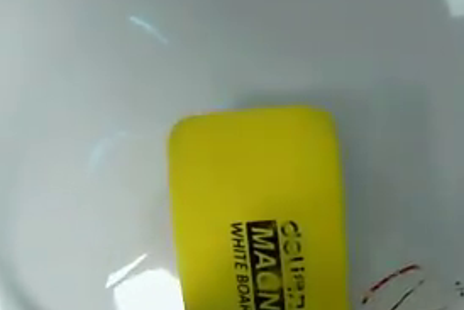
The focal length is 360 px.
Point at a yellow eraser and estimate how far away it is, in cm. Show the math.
Location: (254, 173)
Edge pixels: (181, 285), (345, 274)
Size in pixels = sqrt((345 - 181)^2 + (285 - 274)^2) = 164 px
Physical size: about 4.5 cm
Depth = focal length * physical size / size in pixels = 360 * 4.5 / 164 = 9.9 cm
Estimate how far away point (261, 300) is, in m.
0.092
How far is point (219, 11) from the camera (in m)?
0.133
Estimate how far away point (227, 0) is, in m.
0.133
